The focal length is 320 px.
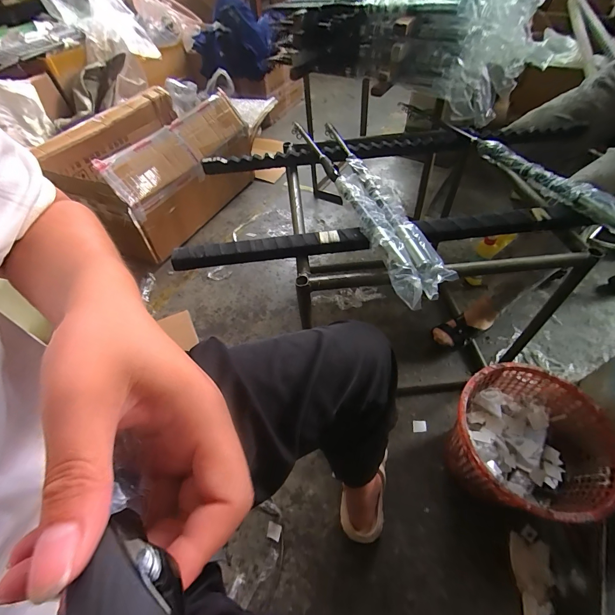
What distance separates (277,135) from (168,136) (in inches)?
40.33

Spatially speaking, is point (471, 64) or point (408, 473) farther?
point (471, 64)

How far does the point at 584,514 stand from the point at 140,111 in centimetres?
192.4

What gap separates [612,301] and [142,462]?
1.448 metres

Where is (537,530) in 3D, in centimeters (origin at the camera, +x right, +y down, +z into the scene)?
(51.4, 49.9, 71.1)

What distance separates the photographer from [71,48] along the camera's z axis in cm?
138.9

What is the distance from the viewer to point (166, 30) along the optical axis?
1599 millimetres

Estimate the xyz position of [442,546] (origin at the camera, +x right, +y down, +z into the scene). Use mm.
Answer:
(302, 535, 710)

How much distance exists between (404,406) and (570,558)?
0.444 m

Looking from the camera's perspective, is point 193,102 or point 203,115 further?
point 193,102

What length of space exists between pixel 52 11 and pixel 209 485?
7.282ft

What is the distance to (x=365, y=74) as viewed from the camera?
987 mm

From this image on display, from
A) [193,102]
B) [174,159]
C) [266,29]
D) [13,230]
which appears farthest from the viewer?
[193,102]

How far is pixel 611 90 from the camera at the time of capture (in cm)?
77.6

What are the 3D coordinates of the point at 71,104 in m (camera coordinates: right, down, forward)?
(-1.002, -0.859, 1.346)

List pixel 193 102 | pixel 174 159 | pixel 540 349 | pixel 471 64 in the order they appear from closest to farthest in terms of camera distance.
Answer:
1. pixel 471 64
2. pixel 540 349
3. pixel 174 159
4. pixel 193 102

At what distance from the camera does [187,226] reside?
145.1cm

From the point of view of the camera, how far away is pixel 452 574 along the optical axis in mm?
679

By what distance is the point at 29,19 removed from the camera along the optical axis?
1.428m

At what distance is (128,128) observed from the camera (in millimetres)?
1407

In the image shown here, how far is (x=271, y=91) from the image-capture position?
6.244 feet

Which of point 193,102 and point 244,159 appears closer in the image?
point 244,159

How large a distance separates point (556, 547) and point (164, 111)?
210.3 centimetres
